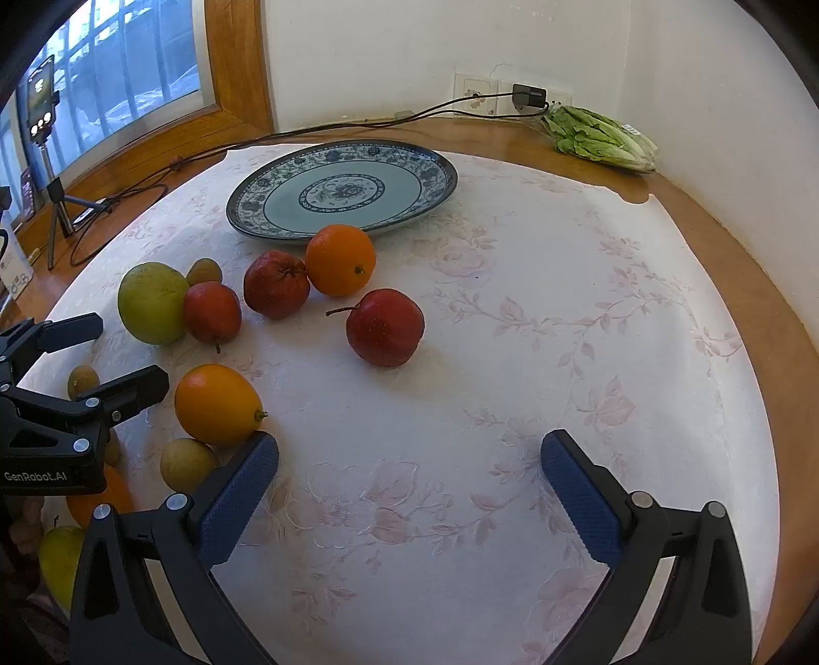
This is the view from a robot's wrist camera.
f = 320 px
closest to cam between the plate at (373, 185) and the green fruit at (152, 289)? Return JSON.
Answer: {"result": "green fruit"}
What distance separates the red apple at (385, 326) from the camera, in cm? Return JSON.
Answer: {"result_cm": 11.7}
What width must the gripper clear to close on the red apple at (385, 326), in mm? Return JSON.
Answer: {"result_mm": 30}
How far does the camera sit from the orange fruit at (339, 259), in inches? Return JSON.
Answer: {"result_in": 5.5}
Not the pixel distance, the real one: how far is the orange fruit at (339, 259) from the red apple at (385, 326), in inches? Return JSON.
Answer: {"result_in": 1.8}
